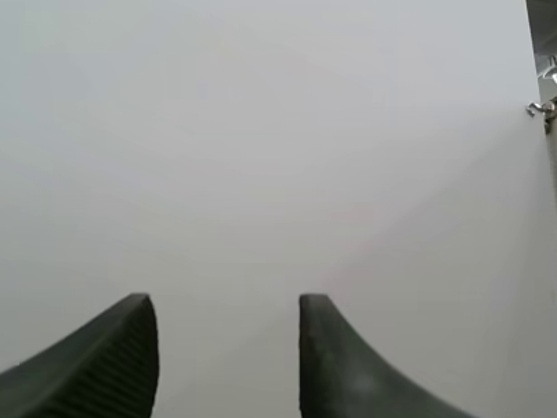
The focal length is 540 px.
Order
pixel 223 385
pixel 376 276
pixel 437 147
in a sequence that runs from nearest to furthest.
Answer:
pixel 223 385 → pixel 376 276 → pixel 437 147

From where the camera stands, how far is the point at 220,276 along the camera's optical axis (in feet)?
1.71

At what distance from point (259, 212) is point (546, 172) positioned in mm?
340

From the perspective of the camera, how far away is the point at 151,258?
514mm

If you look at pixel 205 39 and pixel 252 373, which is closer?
pixel 252 373

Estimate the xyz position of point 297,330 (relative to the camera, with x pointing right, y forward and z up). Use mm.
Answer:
(19, 523, -115)

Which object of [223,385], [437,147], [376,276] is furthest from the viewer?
[437,147]

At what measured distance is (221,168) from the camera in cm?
54.7

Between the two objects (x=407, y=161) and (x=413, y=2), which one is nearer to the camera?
(x=407, y=161)

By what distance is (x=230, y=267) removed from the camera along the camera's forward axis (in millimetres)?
525

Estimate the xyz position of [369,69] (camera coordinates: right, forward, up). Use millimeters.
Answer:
(105, 606, 160)

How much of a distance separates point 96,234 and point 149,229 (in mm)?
50

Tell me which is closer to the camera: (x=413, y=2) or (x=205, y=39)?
(x=205, y=39)

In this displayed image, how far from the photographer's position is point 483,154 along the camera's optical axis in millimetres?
604

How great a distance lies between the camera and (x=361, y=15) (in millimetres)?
622

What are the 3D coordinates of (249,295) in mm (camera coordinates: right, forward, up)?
(-28, 522, -82)

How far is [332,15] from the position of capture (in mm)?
615

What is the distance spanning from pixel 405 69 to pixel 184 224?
311 mm

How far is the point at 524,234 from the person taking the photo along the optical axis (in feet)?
1.93

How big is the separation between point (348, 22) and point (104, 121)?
0.985 ft

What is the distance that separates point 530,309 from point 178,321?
1.194ft

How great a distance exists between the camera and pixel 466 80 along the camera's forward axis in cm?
62.5

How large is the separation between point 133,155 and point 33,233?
116mm
